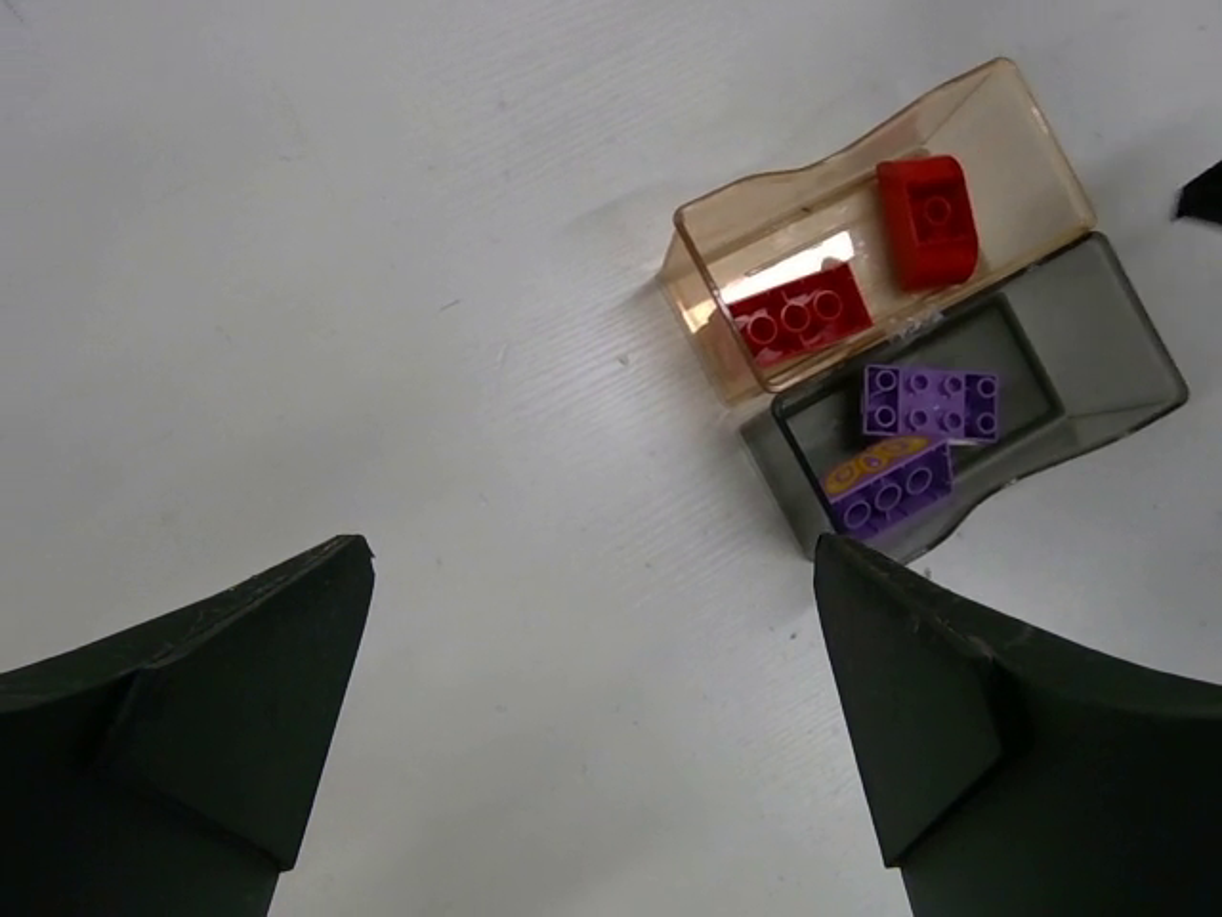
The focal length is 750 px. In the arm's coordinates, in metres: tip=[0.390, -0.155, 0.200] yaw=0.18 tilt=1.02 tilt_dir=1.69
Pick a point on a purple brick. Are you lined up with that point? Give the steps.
Purple brick: pixel (898, 478)
Where the gripper would land if lowered straight down: (565, 557)
Error right in the picture ≈ 0.139 m
Error up in the picture ≈ 0.032 m
Picture right, in the arm's axes = (cos(yaw), sin(yaw)) = (cos(0.18), sin(0.18)) = (0.984, 0.179)
Picture up, in the arm's axes = (-sin(yaw), cos(yaw)) = (-0.179, 0.984)
Move = error right × picture right + error up × picture up = 0.139 × (0.984, 0.179) + 0.032 × (-0.179, 0.984) = (0.131, 0.056) m
Goal = tip + move = (0.390, -0.155) + (0.131, 0.056) = (0.521, -0.099) m
Length of the move = √(0.131² + 0.056²) = 0.142 m
Lined up (within 0.02 m)? 0.142 ≥ 0.02, so no
